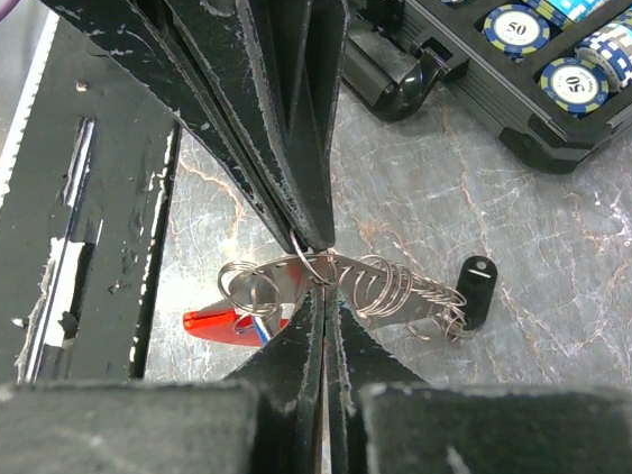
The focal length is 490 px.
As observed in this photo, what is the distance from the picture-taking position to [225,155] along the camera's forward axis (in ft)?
0.43

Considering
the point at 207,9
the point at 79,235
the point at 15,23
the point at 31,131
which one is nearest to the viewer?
the point at 207,9

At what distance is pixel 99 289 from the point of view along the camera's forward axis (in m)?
0.32

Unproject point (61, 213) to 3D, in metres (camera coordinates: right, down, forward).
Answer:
(-0.175, -0.016, 0.338)

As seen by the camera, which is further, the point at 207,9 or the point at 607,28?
the point at 607,28

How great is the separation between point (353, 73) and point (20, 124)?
0.25m

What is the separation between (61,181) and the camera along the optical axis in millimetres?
348

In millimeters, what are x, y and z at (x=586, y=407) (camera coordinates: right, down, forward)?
(18, 11, 32)

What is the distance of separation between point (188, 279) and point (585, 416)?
30.1 centimetres

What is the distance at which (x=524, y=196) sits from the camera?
1.038 feet

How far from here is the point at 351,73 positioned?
0.34 meters

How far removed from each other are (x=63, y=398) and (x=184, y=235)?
30.3 cm

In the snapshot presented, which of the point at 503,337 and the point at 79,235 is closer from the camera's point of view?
the point at 503,337

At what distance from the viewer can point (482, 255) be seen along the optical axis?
0.994 feet

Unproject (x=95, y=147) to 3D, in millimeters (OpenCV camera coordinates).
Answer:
(-160, -65, 359)

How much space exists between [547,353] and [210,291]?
0.679 ft

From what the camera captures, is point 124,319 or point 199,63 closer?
point 199,63

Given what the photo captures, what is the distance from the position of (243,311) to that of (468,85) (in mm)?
218

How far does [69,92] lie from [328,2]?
30.5cm

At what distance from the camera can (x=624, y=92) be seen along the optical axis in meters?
0.28

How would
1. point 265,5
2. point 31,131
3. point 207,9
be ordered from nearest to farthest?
point 207,9
point 265,5
point 31,131

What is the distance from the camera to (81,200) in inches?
13.51

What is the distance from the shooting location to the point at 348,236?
316 mm
